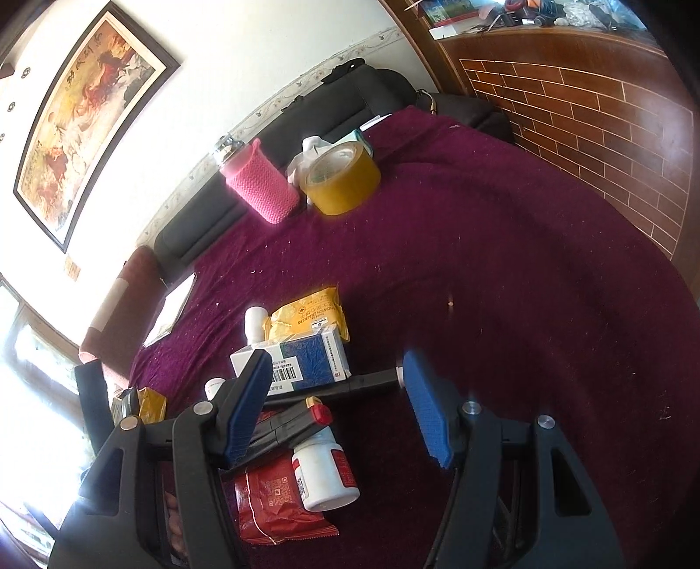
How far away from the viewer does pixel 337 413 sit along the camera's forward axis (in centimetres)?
17.6

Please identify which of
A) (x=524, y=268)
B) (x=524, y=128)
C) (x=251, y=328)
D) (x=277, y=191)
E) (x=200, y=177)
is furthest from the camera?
(x=200, y=177)

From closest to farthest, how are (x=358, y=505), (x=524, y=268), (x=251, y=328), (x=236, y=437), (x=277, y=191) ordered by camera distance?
1. (x=236, y=437)
2. (x=358, y=505)
3. (x=524, y=268)
4. (x=251, y=328)
5. (x=277, y=191)

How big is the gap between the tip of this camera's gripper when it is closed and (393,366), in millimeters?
61

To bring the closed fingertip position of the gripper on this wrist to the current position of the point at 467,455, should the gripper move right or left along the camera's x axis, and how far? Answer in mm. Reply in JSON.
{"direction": "right", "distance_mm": 33}

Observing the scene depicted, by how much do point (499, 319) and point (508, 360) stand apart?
0.094ft

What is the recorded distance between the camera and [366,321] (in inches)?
8.40

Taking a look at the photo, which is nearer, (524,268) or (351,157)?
(524,268)

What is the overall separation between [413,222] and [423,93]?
124.5 cm

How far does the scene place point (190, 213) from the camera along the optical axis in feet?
4.556

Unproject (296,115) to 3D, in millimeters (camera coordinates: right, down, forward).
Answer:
(-209, -886, 1178)

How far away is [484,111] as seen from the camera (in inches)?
28.35

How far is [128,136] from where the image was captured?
1126 millimetres

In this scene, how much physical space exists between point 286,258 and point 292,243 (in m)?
0.027

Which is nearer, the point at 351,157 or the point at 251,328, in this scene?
the point at 251,328

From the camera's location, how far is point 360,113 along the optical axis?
1149mm

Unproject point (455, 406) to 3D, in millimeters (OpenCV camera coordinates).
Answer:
(38, 38, 74)

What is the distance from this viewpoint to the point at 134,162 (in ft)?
4.094

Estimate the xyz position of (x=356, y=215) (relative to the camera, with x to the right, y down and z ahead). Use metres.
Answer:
(0.024, -0.087, 0.319)

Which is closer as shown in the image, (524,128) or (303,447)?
(303,447)

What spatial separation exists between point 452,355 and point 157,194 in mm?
1924

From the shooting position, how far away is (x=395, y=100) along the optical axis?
103.7 centimetres

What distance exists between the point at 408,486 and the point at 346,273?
0.195 m

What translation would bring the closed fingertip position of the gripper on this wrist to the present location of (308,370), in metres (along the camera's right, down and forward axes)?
(-0.019, 0.016, 0.036)

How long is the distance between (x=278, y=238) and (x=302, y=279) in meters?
0.142

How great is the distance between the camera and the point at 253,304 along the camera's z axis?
0.341 metres

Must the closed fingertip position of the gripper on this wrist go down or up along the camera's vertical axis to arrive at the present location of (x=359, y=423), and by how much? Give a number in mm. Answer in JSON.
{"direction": "down", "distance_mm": 53}
